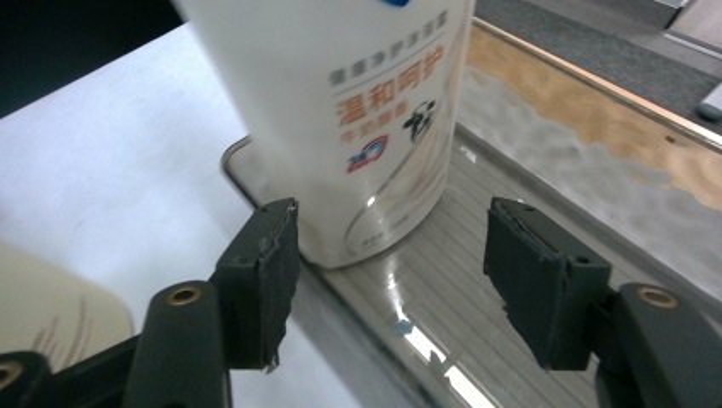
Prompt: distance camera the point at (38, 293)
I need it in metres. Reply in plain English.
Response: Looking through the camera, the point at (38, 293) is about 0.15 metres away.

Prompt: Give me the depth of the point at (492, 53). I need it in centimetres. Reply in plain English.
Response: In camera coordinates, the point at (492, 53) has a depth of 21 centimetres.

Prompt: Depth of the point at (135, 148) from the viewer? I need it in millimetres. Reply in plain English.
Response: Along the camera's viewing axis, the point at (135, 148) is 276 millimetres out.

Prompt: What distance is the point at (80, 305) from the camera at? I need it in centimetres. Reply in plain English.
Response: The depth of the point at (80, 305) is 17 centimetres.

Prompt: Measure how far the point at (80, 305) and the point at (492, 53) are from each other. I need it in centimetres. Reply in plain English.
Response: In the real scene, the point at (80, 305) and the point at (492, 53) are separated by 25 centimetres, point to point.

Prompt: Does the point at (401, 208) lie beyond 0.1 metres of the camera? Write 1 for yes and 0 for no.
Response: 1

